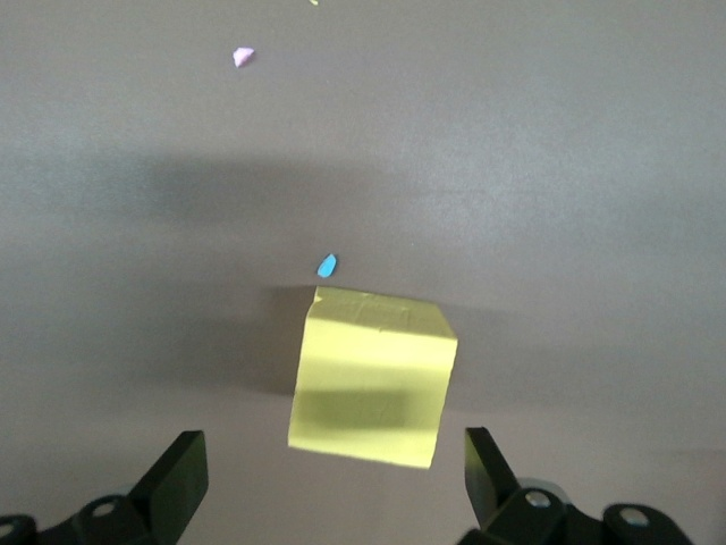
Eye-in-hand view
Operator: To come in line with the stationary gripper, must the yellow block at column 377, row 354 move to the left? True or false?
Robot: true
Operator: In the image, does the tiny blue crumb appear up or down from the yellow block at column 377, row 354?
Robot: up
